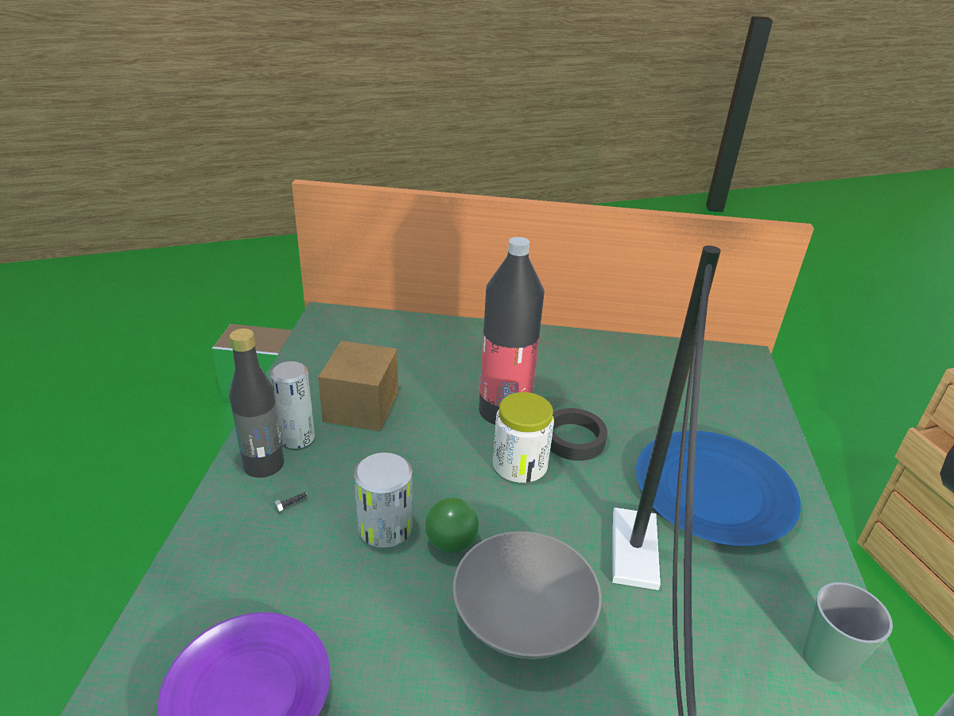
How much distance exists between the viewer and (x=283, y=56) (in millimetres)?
2758

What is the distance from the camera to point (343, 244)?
1.38m

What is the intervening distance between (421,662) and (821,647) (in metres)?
0.45

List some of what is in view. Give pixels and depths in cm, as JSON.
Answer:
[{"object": "plate", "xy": [727, 490], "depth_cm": 106.4}]

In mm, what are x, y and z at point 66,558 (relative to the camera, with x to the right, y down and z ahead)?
(-971, 474, 1684)

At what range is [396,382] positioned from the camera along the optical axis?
1.20m

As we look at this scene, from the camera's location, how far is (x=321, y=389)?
3.661 feet

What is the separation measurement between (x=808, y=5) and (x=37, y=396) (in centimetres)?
364.4

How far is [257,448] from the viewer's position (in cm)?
101.4

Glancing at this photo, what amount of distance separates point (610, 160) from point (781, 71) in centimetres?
97.5

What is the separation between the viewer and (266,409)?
988 millimetres

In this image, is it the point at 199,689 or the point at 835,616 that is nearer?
the point at 199,689

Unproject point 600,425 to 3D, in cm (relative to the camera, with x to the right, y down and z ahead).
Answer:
(19.8, 10.8, 114.4)

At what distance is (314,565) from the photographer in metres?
0.92

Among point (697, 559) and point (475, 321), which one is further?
point (475, 321)

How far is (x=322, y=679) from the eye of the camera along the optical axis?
77.5 cm

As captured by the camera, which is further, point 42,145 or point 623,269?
point 42,145

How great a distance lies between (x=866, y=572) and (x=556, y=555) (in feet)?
4.07
